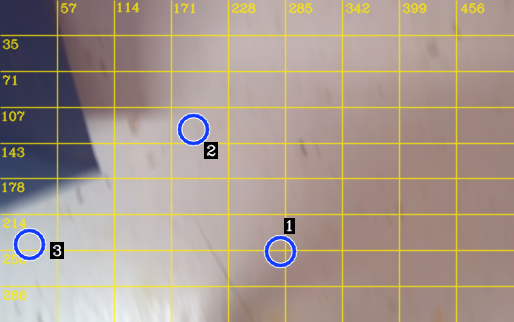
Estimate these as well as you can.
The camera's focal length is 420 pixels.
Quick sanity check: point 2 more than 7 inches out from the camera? Nope.
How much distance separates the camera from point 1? Looking through the camera, point 1 is about 4 inches away.
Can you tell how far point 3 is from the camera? Point 3 is at a depth of 5 inches.
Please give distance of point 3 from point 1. The Euclidean distance from point 3 to point 1 measures 3 inches.
